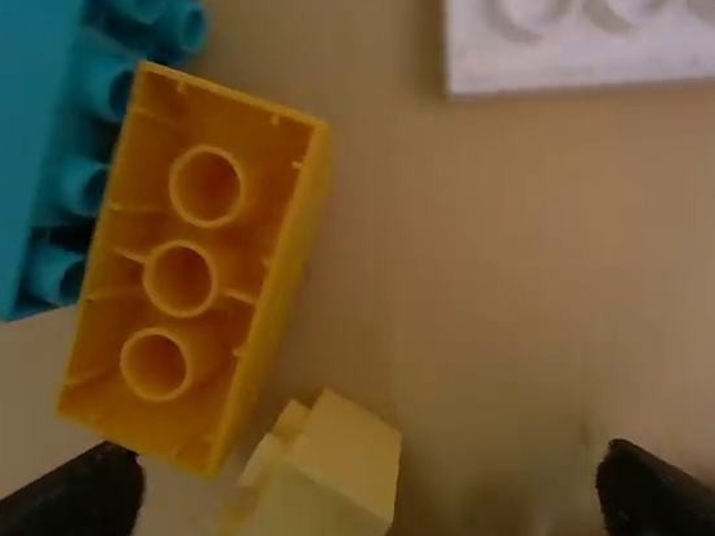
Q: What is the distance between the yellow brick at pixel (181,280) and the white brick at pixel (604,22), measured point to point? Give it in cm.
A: Around 8.4 cm
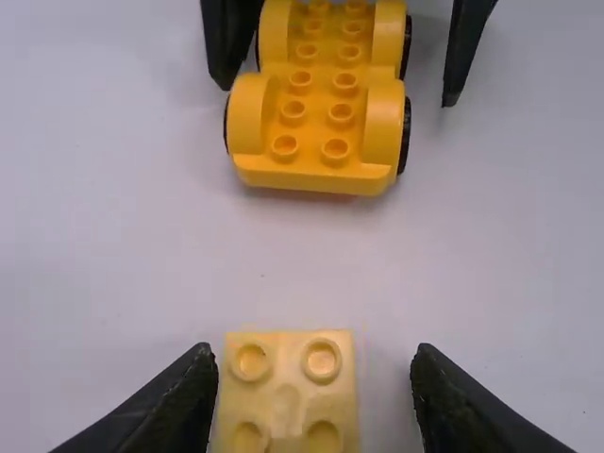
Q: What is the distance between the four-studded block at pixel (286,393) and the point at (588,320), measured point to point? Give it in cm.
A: Around 9.3 cm
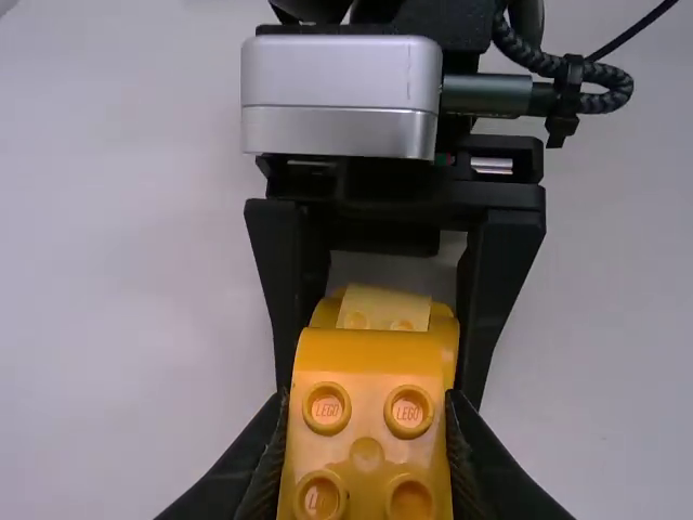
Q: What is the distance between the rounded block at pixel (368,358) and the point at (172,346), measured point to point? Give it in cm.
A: Around 13.5 cm
